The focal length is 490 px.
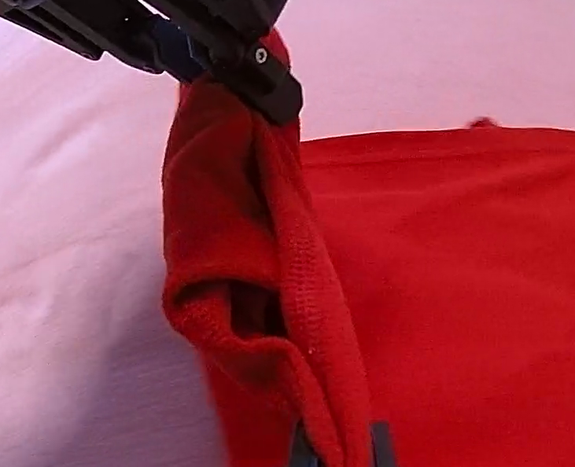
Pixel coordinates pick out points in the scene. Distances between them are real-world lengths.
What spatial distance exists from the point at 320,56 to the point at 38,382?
342 millimetres

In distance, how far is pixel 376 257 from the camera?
0.846 ft

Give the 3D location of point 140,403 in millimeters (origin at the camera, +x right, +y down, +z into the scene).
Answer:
(-74, 81, 220)

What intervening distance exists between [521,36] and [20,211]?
507 mm

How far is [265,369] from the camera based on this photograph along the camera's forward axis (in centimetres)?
12.8

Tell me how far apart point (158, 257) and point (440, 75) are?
0.28m

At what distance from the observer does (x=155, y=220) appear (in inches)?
11.58

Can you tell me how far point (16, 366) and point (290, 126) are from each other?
19.9 centimetres

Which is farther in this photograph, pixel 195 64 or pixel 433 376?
pixel 433 376

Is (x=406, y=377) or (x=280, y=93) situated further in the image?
(x=406, y=377)

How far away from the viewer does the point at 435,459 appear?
0.19 metres

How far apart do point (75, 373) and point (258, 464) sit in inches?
4.37

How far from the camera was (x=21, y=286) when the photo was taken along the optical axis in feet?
0.89

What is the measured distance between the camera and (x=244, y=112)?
0.16 metres

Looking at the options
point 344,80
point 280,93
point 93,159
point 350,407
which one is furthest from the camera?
point 344,80

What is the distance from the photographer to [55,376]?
230mm

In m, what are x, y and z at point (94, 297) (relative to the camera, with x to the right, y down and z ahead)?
(-0.111, 0.033, 0.261)

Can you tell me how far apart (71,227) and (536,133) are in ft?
1.10

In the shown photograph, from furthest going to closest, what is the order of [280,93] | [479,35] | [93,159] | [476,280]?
[479,35] > [93,159] > [476,280] > [280,93]

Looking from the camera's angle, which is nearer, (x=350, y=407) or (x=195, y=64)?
(x=350, y=407)

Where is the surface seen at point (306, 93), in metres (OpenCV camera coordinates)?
(0.013, -0.114, 0.380)

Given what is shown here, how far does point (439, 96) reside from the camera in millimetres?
377

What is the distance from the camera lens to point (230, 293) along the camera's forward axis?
140mm
